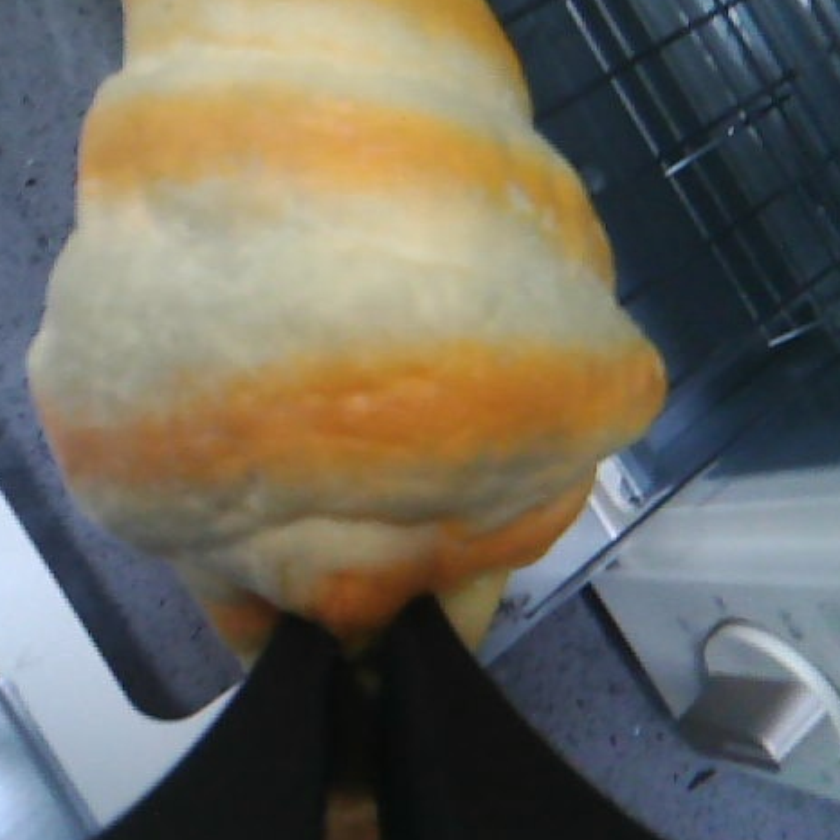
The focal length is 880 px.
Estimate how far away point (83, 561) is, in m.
0.225
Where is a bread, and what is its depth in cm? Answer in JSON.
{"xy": [339, 366], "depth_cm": 9.7}
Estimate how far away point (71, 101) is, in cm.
24.8
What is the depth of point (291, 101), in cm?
10.2
